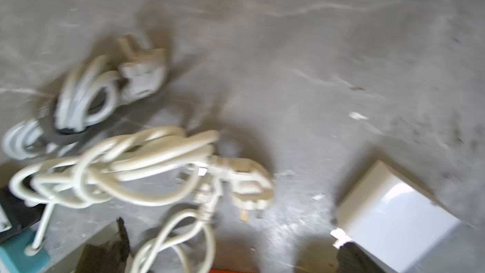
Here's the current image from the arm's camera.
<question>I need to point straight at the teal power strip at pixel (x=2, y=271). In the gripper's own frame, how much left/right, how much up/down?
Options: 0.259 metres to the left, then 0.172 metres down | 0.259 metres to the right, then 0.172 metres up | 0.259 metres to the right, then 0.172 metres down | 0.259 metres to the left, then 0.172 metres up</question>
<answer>0.259 metres to the left, then 0.172 metres down</answer>
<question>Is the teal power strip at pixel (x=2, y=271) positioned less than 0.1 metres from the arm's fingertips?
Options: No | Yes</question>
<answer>No</answer>
